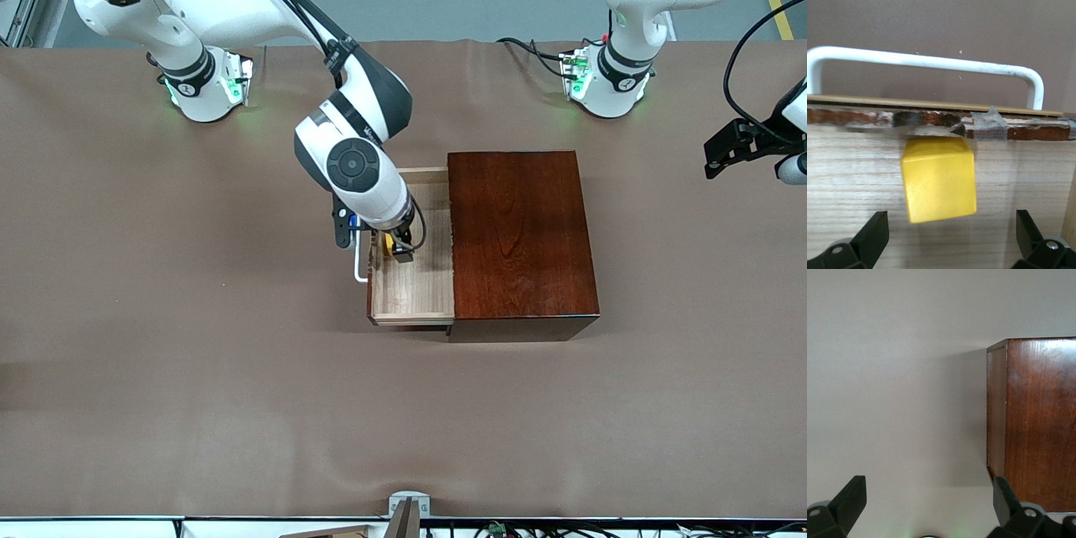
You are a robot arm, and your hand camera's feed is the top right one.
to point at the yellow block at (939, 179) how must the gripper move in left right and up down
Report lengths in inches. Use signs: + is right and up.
(-0.3, +1.3)

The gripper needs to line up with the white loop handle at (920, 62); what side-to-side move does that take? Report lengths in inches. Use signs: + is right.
-0.8

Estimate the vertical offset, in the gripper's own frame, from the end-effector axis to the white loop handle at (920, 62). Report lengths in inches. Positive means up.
+4.3

